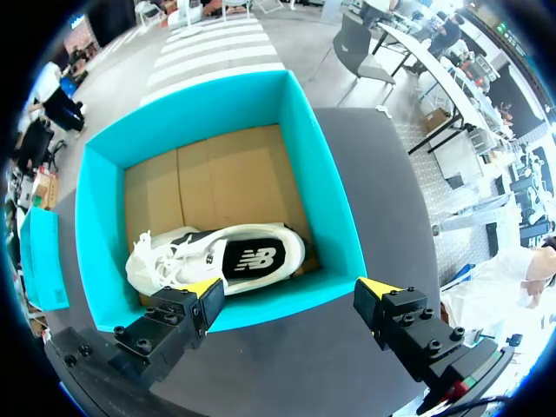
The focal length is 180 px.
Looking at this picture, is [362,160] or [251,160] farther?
[362,160]

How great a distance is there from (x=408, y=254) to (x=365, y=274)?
0.823ft

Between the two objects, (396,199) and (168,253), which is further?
(396,199)

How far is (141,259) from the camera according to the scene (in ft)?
0.593

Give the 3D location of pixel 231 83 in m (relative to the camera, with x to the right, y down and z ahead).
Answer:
(-0.083, -0.184, 0.202)

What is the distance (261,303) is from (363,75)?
1.334 meters

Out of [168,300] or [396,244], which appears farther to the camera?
[396,244]

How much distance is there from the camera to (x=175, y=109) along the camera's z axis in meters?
0.204

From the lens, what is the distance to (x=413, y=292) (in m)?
0.069

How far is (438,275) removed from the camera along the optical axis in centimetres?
34.8

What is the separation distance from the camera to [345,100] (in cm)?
137.9

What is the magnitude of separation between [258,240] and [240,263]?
1.70 inches

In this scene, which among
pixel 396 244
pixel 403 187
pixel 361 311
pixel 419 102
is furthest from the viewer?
pixel 419 102

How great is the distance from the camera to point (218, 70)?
1261 millimetres

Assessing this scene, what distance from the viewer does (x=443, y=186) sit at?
1394 millimetres

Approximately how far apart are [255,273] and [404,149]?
1.484 ft

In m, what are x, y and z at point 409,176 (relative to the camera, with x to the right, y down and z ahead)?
(0.295, -0.092, 0.378)

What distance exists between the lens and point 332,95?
1.370m

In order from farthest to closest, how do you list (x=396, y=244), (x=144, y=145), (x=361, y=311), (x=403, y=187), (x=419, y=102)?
(x=419, y=102) > (x=403, y=187) > (x=396, y=244) > (x=144, y=145) > (x=361, y=311)

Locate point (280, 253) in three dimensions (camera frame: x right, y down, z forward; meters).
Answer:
(-0.014, 0.055, 0.250)

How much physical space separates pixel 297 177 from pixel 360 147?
176 millimetres

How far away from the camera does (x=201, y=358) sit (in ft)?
0.778

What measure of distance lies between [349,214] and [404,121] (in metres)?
1.967
